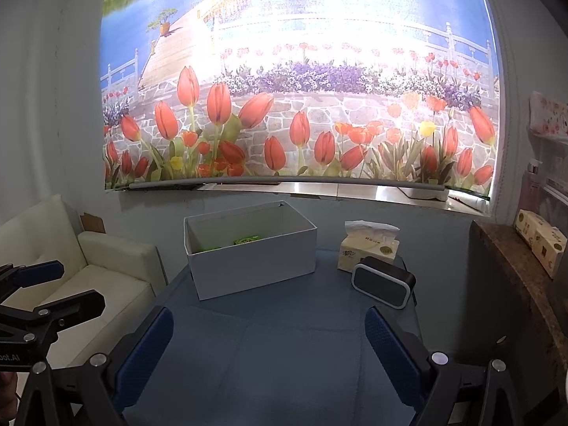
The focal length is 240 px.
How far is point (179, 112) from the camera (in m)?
0.65
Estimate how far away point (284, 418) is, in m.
0.27
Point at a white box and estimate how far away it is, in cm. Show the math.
Pixel: (285, 250)
Endpoints: (188, 260), (316, 231)
Size in pixels = sqrt((316 - 188)^2 + (260 - 231)^2) = 131 px
True size: about 27.8 cm
Distance from the camera = focal length * true size / size in pixels = 240 * 27.8 / 131 = 50.9 cm
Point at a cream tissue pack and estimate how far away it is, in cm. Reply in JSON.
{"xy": [368, 238], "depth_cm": 53.5}
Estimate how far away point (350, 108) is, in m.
0.55
